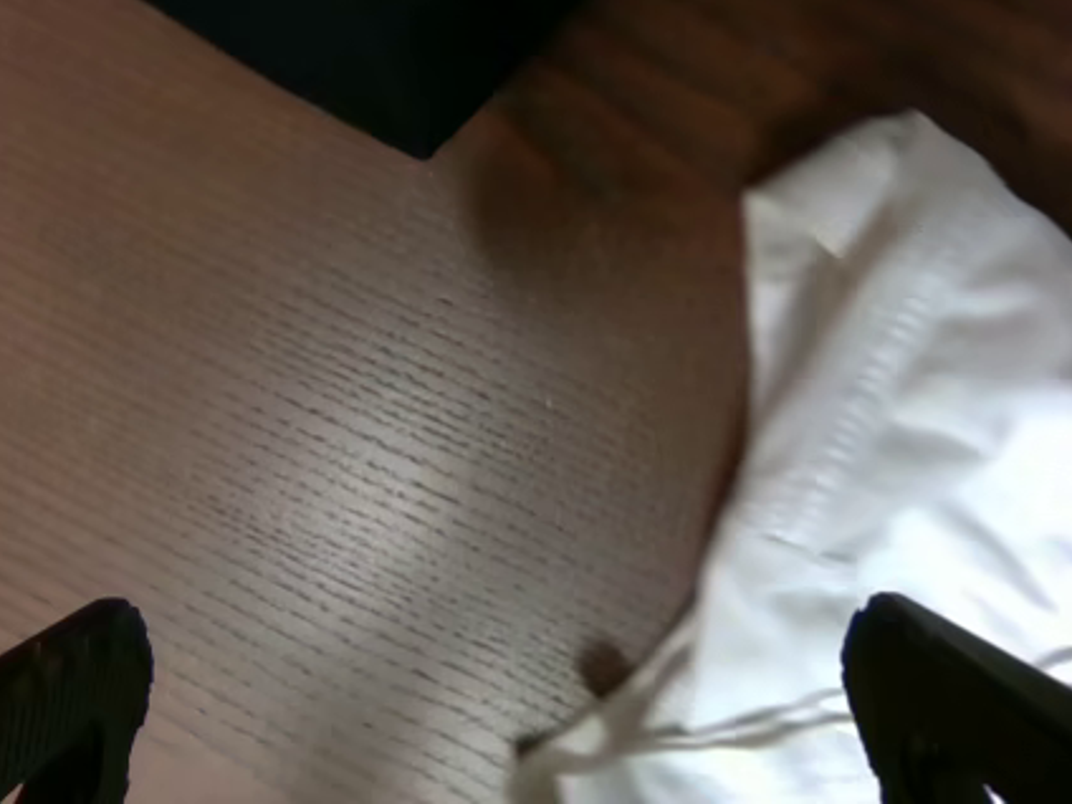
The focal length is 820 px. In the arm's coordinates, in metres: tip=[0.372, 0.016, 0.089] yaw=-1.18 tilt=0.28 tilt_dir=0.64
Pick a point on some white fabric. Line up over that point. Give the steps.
White fabric: at (1012, 466)
Spot straight below the gripper: (525, 416)
Error right in the image ≈ 0.106 m
Error up in the image ≈ -0.005 m
Image right, in the arm's axes = (cos(yaw), sin(yaw)) = (cos(-1.18), sin(-1.18)) = (0.381, -0.925)
Image up, in the arm's axes = (-sin(yaw), cos(yaw)) = (0.925, 0.381)
Move = error right × image right + error up × image up = 0.106 × (0.381, -0.925) + (-0.005) × (0.925, 0.381) = (0.036, -0.100) m
Target = tip + move = (0.372, 0.016) + (0.036, -0.100) = (0.408, -0.084) m
Distance to move = √(0.036² + (-0.100)²) = 0.106 m
Lined up already (within 0.02 m)? 0.106 ≥ 0.02, so no
